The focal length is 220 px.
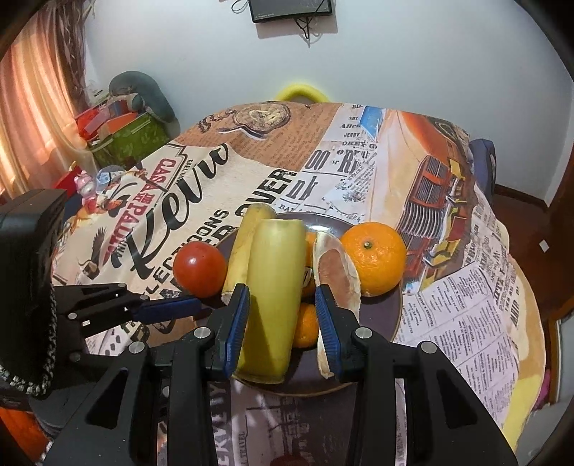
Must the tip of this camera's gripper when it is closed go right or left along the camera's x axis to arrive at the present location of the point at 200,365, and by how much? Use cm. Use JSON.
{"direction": "left", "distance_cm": 2.8}

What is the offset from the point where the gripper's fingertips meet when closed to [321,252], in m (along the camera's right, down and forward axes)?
(0.025, -0.027, 0.011)

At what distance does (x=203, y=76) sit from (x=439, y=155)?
133.8 centimetres

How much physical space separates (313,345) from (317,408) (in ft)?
0.181

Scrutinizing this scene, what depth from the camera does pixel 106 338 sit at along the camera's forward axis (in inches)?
7.03

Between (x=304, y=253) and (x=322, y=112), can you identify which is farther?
(x=322, y=112)

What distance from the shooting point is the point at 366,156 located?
330 millimetres

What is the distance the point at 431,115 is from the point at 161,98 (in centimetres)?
165.0

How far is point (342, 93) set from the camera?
0.969 m

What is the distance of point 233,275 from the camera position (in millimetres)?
181

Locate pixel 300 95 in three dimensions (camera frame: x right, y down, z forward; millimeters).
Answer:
(107, -763, 1015)

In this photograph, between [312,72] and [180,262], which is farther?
[312,72]

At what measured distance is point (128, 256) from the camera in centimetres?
25.7

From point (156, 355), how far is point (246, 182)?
0.309 metres

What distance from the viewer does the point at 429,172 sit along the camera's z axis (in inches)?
10.76

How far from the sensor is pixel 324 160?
13.84 inches

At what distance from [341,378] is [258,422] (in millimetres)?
123

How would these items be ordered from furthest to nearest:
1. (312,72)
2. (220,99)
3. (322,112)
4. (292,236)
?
(220,99), (312,72), (322,112), (292,236)

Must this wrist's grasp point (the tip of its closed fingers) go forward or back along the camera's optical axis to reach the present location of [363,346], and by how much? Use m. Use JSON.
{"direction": "back", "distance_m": 0.061}

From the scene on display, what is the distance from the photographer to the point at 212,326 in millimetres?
83

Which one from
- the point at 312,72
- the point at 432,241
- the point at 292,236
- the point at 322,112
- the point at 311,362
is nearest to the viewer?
the point at 292,236

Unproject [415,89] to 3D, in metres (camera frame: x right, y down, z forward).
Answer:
(0.704, -0.771, 0.805)

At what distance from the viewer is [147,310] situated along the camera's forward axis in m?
0.134

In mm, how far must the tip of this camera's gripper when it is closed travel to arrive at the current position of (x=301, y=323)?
38

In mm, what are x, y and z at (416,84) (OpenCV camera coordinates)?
(704, -794, 780)

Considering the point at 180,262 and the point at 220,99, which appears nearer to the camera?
the point at 180,262

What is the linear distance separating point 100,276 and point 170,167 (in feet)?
0.832
